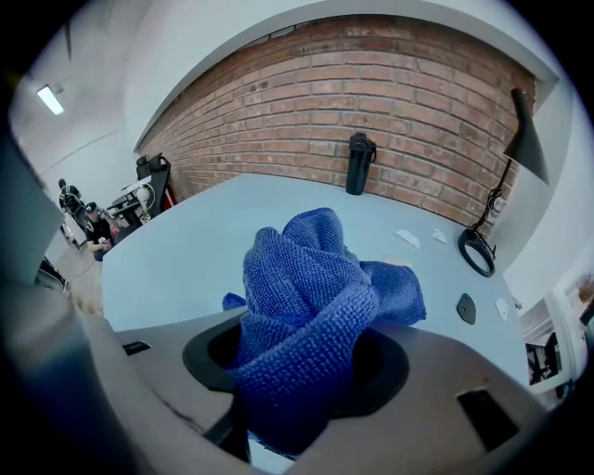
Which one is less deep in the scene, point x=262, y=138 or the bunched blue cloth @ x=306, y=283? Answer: The bunched blue cloth @ x=306, y=283 is closer.
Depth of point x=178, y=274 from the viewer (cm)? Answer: 23.3 cm.
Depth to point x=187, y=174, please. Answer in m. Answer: Roughly 1.180 m.
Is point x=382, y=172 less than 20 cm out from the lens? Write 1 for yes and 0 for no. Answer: 0
